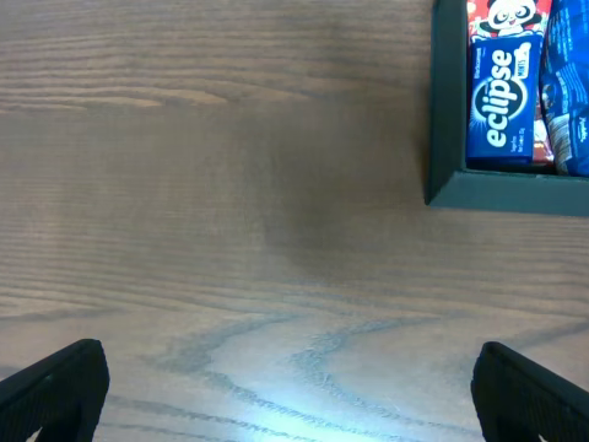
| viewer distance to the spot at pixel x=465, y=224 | 306 mm |
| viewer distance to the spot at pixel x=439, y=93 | 301 mm |
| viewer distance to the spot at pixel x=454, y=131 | 254 mm |
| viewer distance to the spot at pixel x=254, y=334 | 304 mm |
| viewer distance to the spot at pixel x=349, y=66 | 346 mm |
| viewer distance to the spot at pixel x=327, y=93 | 343 mm |
